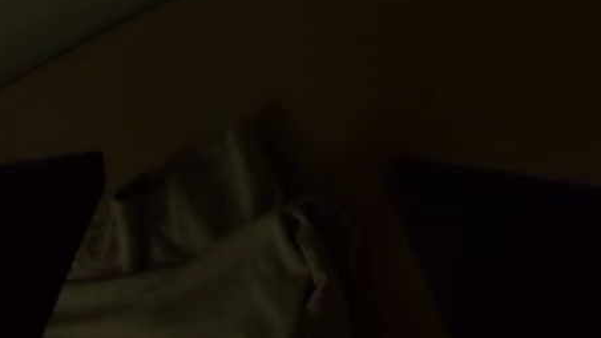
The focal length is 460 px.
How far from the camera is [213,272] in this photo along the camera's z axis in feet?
1.049

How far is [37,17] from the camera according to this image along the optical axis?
0.430 meters

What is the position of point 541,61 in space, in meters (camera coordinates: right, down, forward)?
(0.170, -0.064, 0.282)

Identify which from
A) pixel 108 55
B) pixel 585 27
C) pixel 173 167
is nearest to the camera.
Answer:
pixel 585 27

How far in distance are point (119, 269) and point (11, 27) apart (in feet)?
1.016

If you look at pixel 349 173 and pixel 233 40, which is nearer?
pixel 349 173

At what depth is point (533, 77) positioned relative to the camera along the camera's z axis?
0.283 meters

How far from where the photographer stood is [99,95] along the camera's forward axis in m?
0.437

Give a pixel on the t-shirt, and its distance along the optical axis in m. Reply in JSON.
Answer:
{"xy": [210, 320], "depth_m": 0.306}

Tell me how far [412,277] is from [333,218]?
0.069 metres

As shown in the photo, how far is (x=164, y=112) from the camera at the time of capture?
0.397 m

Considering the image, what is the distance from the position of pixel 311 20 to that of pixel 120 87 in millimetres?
206

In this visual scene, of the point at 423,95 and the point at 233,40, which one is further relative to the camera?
the point at 233,40

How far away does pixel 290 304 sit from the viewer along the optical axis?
0.900 ft

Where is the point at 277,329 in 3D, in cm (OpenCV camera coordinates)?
(-1.2, 10.0, 27.1)

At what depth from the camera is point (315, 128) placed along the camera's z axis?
0.340m

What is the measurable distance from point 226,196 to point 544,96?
0.244 m

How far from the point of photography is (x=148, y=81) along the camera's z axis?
0.412 metres
